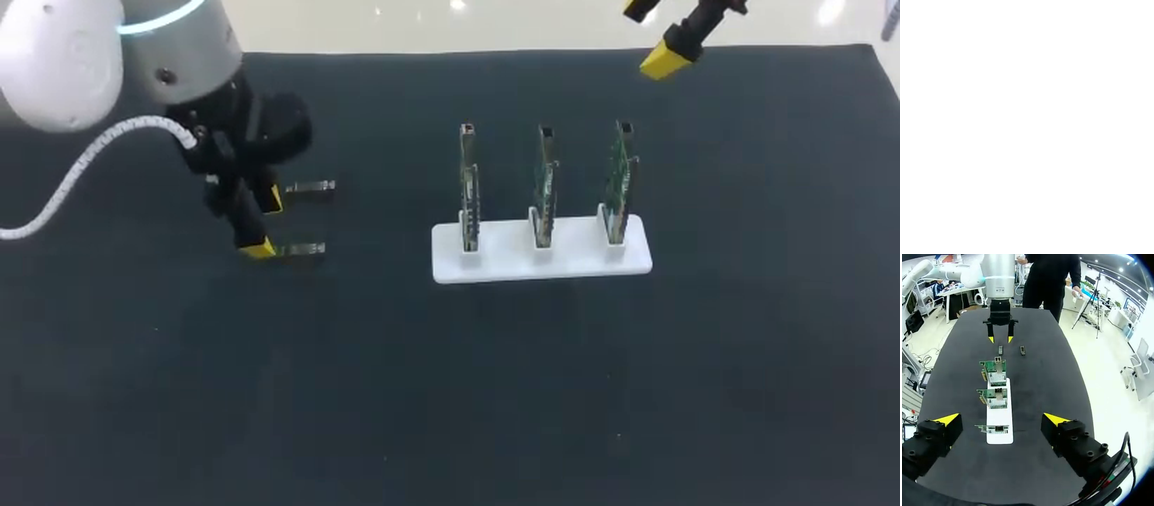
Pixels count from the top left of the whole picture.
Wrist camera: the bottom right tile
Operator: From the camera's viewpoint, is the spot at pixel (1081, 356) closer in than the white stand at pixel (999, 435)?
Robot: no
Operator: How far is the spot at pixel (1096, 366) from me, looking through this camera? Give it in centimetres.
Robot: 163 centimetres
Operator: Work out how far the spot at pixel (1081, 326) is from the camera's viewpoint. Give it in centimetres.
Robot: 223 centimetres
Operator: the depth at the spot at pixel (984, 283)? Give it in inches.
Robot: 10 inches
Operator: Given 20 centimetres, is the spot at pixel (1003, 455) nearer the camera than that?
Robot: no
